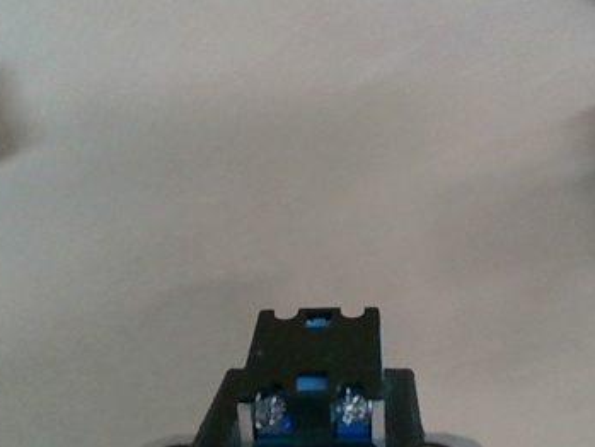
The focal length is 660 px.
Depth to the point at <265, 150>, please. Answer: 24.0 centimetres.
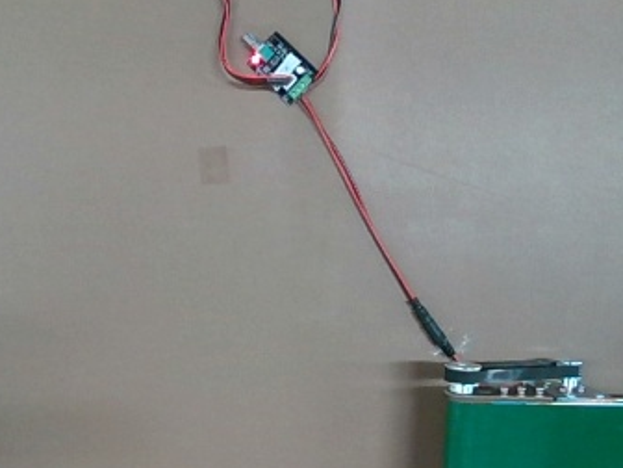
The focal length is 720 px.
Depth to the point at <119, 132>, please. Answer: 57.8 centimetres.
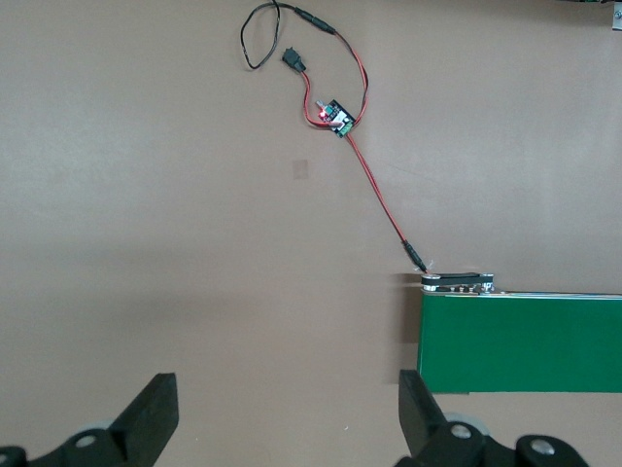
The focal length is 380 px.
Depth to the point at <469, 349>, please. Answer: 56.1 centimetres.
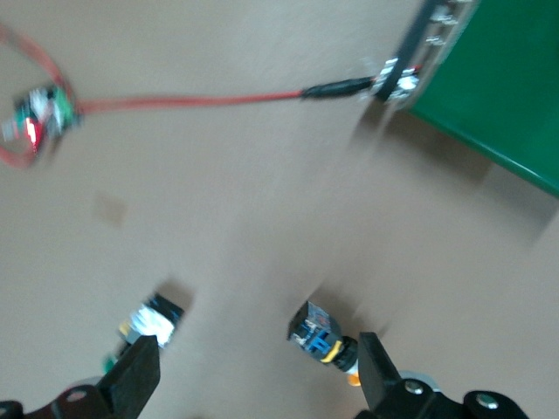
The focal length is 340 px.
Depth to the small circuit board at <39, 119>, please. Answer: 28.5 centimetres.
